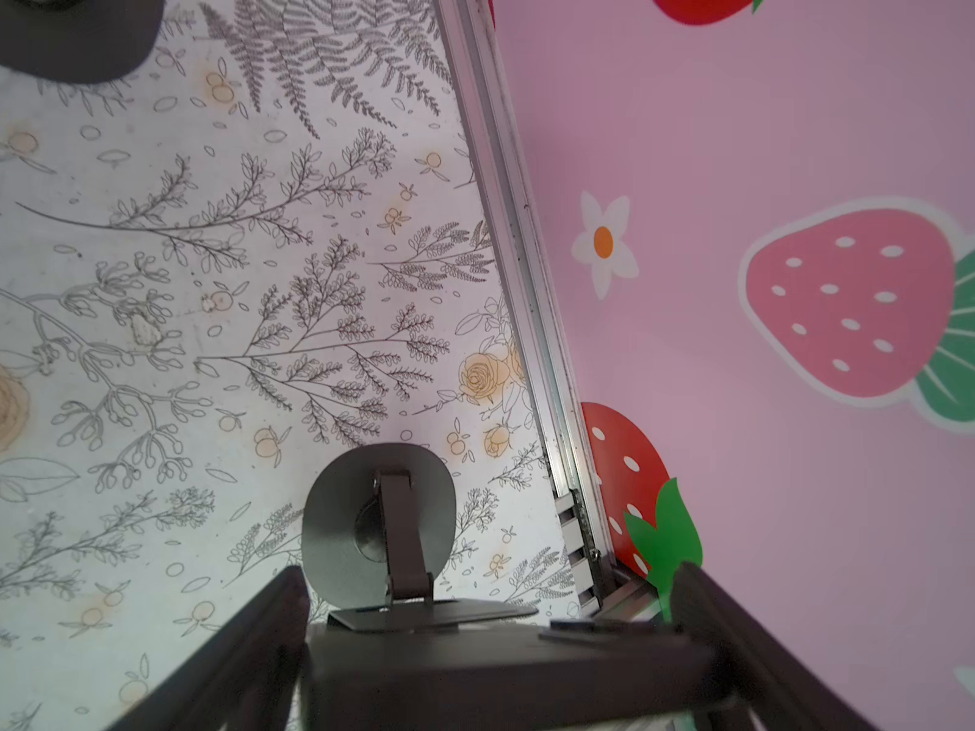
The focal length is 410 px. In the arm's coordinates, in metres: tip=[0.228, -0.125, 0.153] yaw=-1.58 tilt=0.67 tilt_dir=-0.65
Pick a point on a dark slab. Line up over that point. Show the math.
Dark slab: at (494, 672)
Going straight down, the gripper lands at: (484, 591)
Offset right in the picture ~ -0.016 m (as if seen from straight overhead; perspective puts the point's pixel right of the landing spot)
Offset up in the picture ~ 0.008 m (as if seen from straight overhead; perspective puts the point's pixel below the landing spot)
Picture right, in the arm's axes = (cos(yaw), sin(yaw)) = (cos(-1.58), sin(-1.58)) = (-0.009, -1.000)
Picture up, in the arm's axes = (-sin(yaw), cos(yaw)) = (1.000, -0.009)
Move = offset right * picture right + offset up * picture up = -0.016 * (-0.009, -1.000) + 0.008 * (1.000, -0.009) = (0.008, 0.016) m
New position = tip + move = (0.228, -0.125) + (0.008, 0.016) = (0.236, -0.109) m
Distance to move = sqrt(0.008**2 + 0.016**2) = 0.018 m
Lined up before moving (within 0.02 m)? 0.018 < 0.02, so yes
